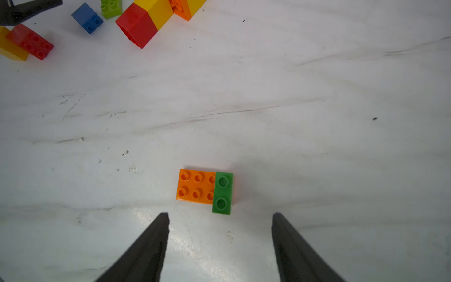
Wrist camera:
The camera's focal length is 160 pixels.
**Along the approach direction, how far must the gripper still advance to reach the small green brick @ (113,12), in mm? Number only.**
261

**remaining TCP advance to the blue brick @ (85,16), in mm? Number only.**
247

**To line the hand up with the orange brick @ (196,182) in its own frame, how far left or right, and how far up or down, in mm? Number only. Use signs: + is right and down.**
[-27, 33]

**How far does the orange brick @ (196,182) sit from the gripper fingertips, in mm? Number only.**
82

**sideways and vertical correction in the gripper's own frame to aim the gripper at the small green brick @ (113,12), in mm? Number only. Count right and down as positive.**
[-184, -142]

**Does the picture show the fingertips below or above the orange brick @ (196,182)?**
below

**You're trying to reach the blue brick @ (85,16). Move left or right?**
left

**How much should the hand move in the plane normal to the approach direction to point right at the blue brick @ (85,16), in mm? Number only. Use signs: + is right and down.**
[-224, -135]

